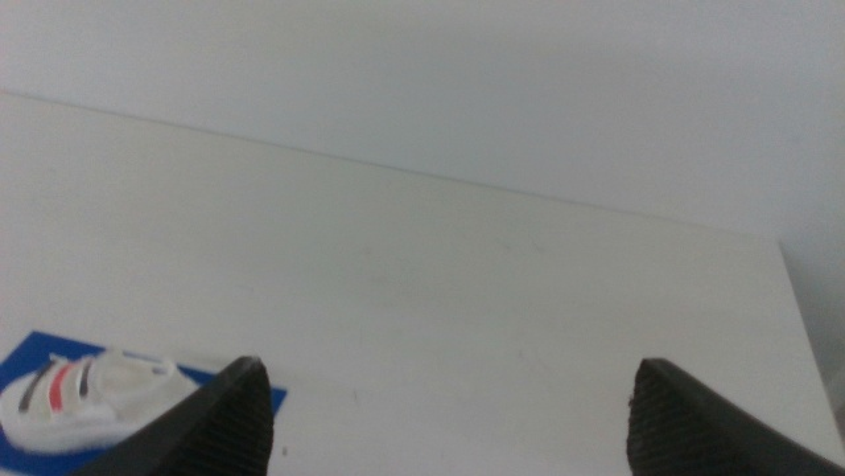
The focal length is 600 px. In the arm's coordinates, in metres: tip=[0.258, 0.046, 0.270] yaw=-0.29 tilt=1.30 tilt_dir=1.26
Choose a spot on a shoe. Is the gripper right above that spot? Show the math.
Shoe: pixel (79, 389)
Going straight down, the gripper lands: below the picture
Offset right in the picture ≈ -0.200 m
Offset up in the picture ≈ 0.159 m
Picture right, in the arm's axes = (cos(yaw), sin(yaw)) = (cos(-0.29), sin(-0.29)) = (0.958, -0.286)
Picture up, in the arm's axes = (-sin(yaw), cos(yaw)) = (0.286, 0.958)
Move = offset right × picture right + offset up × picture up = -0.200 × (0.958, -0.286) + 0.159 × (0.286, 0.958) = (-0.146, 0.210) m
Goal = tip + move = (0.258, 0.046) + (-0.146, 0.210) = (0.112, 0.256) m
Length of the move = √((-0.146)² + 0.210²) = 0.256 m
Lined up (within 0.02 m)? 0.256 ≥ 0.02, so no
